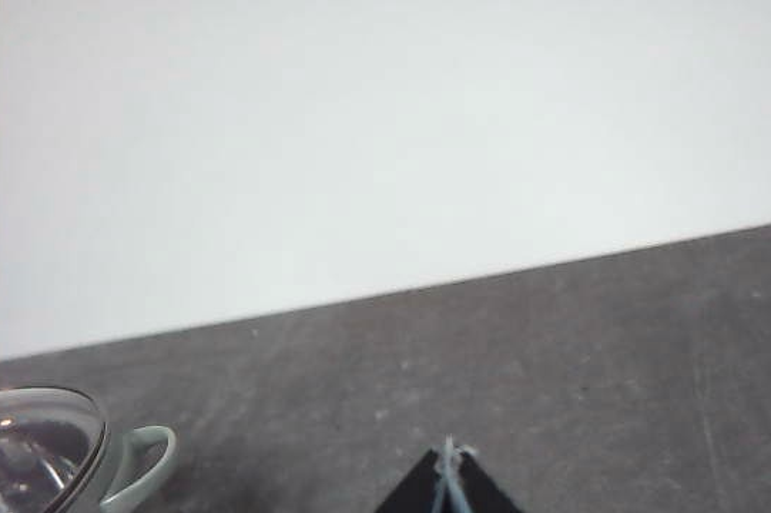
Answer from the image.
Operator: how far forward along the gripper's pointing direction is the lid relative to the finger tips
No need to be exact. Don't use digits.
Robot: Twenty-seven centimetres.
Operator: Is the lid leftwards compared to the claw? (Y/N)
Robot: Y.
